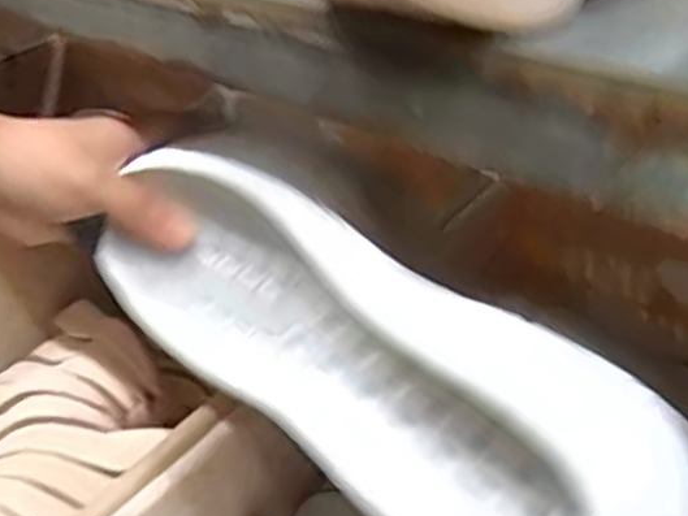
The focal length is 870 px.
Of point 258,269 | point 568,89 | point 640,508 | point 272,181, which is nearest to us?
point 568,89

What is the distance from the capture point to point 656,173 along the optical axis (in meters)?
0.22

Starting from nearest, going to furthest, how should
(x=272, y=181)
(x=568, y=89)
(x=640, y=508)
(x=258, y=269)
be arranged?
1. (x=568, y=89)
2. (x=640, y=508)
3. (x=272, y=181)
4. (x=258, y=269)

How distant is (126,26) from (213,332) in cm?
15.0

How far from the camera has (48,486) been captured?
83.5 centimetres

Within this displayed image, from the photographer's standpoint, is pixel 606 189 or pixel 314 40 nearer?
pixel 606 189

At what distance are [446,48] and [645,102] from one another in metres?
0.06

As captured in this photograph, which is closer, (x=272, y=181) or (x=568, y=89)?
(x=568, y=89)

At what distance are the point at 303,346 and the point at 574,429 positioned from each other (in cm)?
13.8

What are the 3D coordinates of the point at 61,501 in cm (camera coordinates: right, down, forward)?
(-26.7, 23.0, 83.2)

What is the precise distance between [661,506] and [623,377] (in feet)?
0.13

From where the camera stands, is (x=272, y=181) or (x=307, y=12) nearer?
(x=307, y=12)

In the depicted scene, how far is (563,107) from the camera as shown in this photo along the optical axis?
237 millimetres

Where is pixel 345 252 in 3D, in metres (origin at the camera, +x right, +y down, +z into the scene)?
(0.001, -0.002, 0.347)

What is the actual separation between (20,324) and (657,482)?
0.91m

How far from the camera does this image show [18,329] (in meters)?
1.05

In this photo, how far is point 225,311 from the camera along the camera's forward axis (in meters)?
0.43

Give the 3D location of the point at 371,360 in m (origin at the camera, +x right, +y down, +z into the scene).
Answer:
(0.011, 0.041, 0.353)

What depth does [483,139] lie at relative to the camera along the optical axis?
0.855 feet

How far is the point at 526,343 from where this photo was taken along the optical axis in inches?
11.96

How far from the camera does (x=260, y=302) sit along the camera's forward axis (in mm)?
401

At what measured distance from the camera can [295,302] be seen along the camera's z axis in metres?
0.39

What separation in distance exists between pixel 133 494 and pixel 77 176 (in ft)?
1.15
